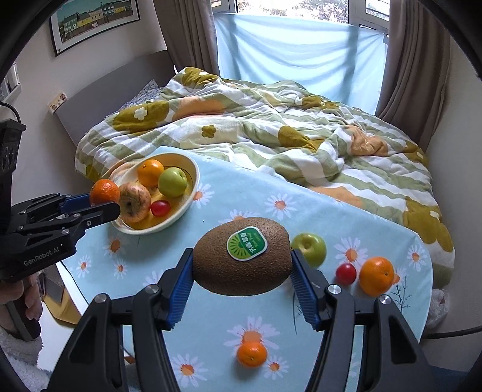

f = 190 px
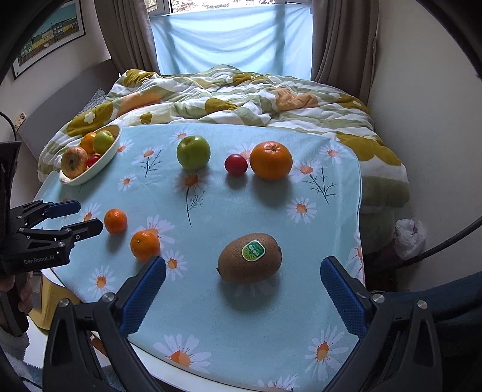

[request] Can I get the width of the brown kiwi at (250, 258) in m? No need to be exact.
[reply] 0.05
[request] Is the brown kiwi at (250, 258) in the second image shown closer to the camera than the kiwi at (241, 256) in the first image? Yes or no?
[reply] No
